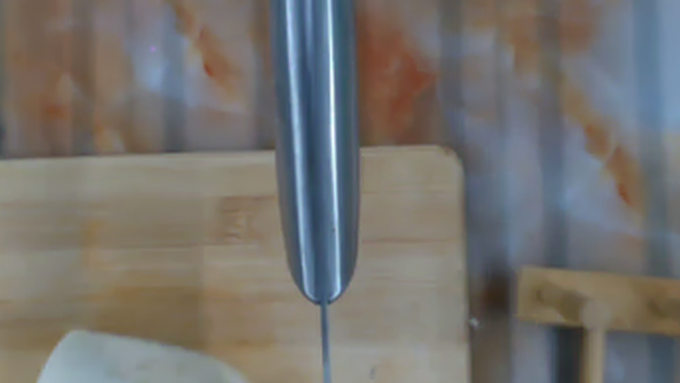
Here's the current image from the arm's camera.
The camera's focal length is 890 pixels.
In this picture, how far from the camera is the point at (435, 287)?
[1] 62.7in
[2] 29.5in
[3] 13.9in
[4] 6.5in
-> 3
Distance from camera to the point at (544, 99): does it exceed 8.8in?
[1] No
[2] Yes
-> 2
camera to the point at (44, 328) distance pls
[1] 14.4in
[2] 24.9in
-> 1
